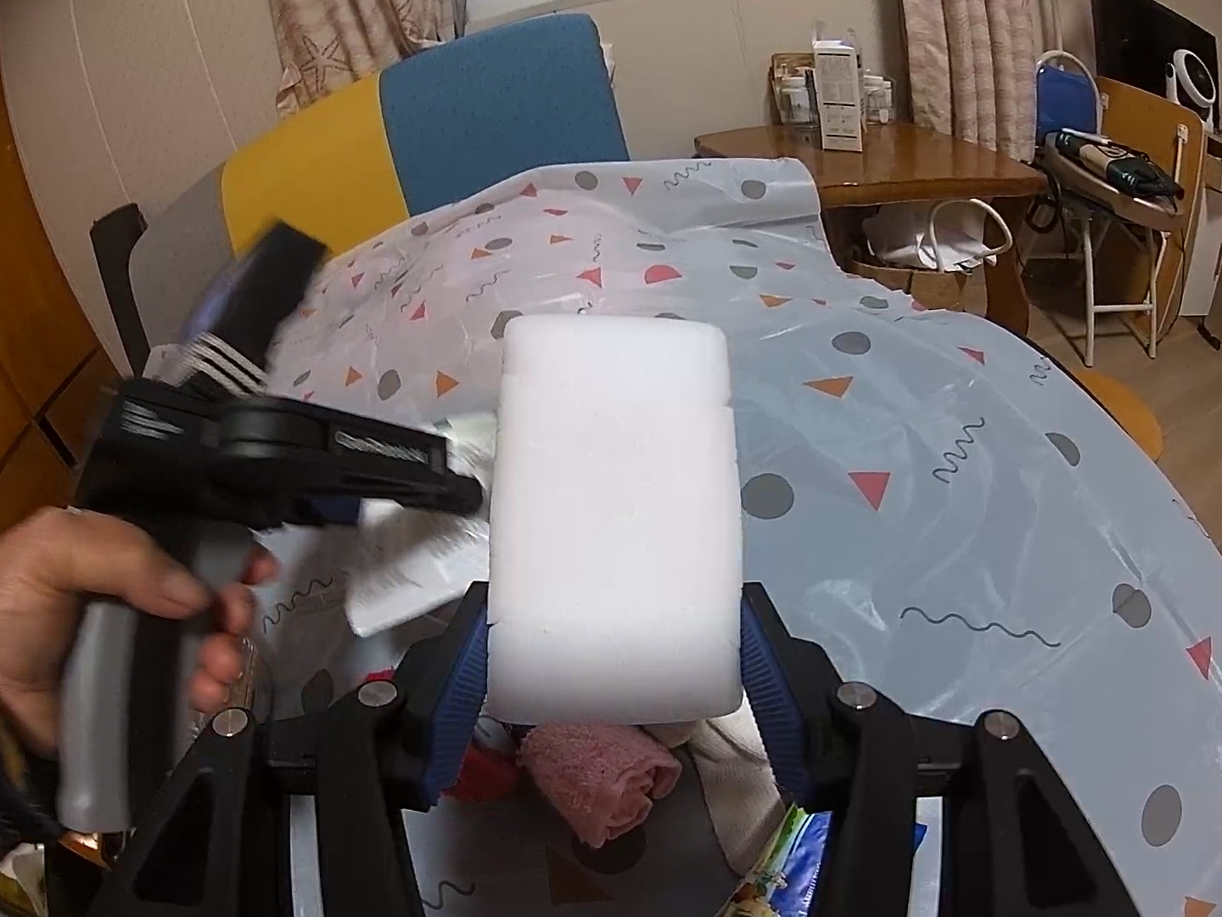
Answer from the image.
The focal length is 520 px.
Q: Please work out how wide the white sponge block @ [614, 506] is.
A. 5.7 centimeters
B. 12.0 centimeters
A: A. 5.7 centimeters
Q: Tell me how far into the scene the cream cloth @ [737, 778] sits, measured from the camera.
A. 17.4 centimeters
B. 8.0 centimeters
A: A. 17.4 centimeters
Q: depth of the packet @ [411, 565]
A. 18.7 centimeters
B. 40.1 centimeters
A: A. 18.7 centimeters
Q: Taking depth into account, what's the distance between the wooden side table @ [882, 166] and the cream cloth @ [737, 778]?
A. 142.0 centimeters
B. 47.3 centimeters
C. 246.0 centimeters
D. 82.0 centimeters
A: D. 82.0 centimeters
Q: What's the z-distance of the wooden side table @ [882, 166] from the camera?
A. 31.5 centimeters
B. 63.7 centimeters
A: B. 63.7 centimeters
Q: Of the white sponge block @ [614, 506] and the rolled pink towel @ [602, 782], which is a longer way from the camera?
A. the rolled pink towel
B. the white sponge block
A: A. the rolled pink towel
